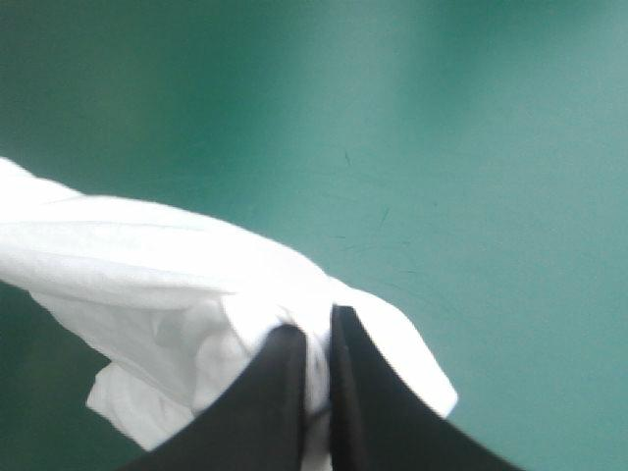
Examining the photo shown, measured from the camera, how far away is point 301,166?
0.36 m

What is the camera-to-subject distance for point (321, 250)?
33.6cm

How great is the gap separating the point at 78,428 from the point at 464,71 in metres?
0.38

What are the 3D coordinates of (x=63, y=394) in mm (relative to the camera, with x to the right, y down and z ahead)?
(-154, 112, 302)

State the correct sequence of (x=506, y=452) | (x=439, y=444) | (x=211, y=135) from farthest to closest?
(x=211, y=135), (x=506, y=452), (x=439, y=444)

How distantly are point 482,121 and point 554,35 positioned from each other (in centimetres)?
11.0

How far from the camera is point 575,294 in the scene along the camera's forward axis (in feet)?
1.07

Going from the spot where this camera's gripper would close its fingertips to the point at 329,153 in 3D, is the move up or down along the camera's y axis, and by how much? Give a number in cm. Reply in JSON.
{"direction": "up", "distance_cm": 7.7}

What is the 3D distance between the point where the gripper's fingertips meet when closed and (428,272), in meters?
0.22

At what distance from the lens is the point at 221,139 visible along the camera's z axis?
0.38m

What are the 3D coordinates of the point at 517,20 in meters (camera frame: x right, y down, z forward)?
(0.175, -0.165, 0.419)

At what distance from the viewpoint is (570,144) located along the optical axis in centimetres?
37.1

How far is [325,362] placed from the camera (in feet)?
0.34

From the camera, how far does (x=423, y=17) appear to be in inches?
16.61

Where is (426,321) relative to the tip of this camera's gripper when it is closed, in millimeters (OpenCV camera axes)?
(73, 39, 197)

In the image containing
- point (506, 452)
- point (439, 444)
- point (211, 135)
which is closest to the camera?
point (439, 444)

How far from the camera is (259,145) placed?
0.37 m

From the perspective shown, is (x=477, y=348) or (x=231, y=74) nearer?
(x=477, y=348)

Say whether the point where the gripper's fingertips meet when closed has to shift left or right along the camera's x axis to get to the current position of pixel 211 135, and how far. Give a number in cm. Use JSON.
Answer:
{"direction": "left", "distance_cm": 8.0}

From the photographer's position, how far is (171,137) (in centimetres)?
37.6

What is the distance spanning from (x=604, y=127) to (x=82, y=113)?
40.6cm

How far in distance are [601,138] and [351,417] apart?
0.38 m

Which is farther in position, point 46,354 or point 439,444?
point 46,354

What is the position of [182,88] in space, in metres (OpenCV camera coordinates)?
(-0.106, -0.101, 0.395)

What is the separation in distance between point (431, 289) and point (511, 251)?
64 mm

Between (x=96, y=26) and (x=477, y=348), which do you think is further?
(x=96, y=26)

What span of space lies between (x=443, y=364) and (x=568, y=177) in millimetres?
170
